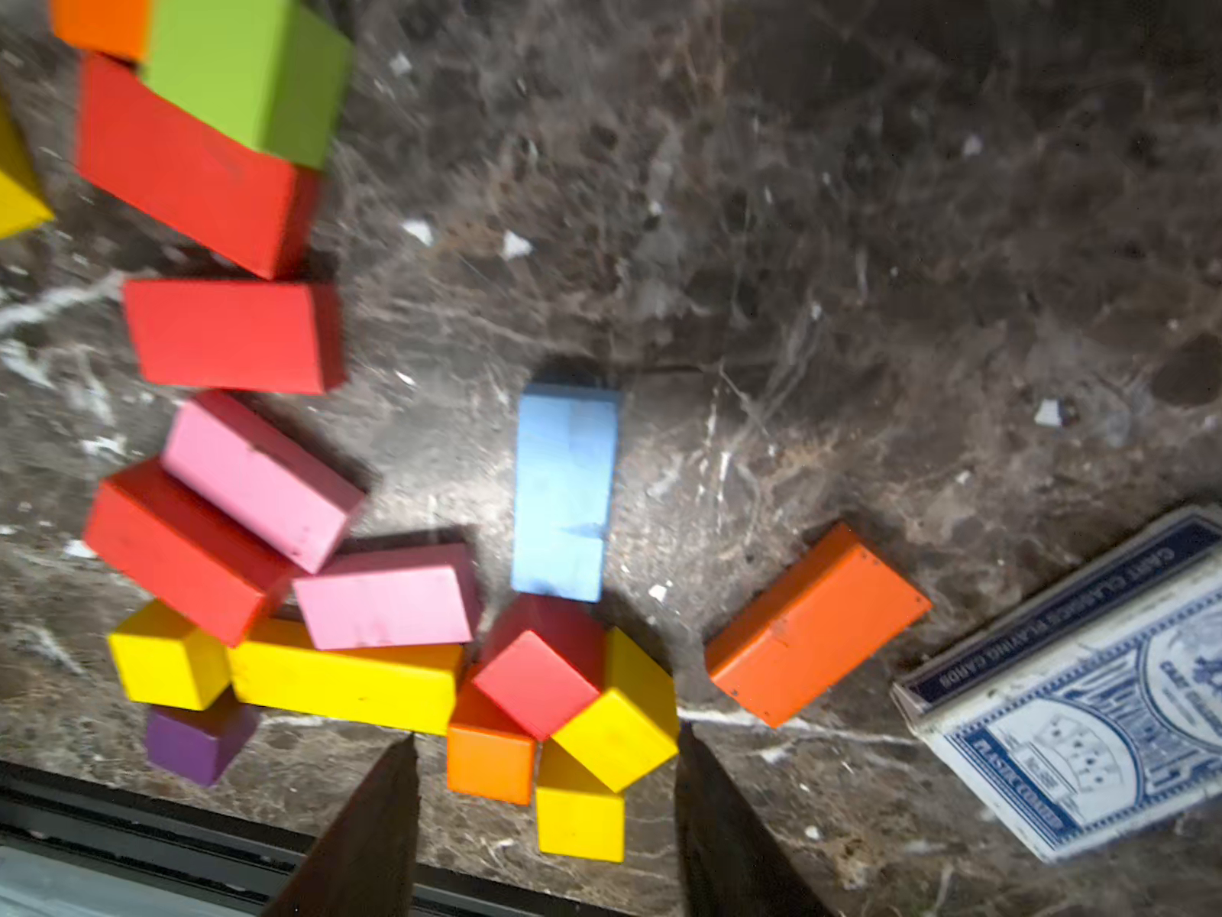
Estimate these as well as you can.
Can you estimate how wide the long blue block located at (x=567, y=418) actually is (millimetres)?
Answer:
The width across the long blue block located at (x=567, y=418) works out to 28 mm.
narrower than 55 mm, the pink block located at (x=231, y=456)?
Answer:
yes
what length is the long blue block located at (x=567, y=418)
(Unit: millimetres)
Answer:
The longest measurement of the long blue block located at (x=567, y=418) is around 61 mm.
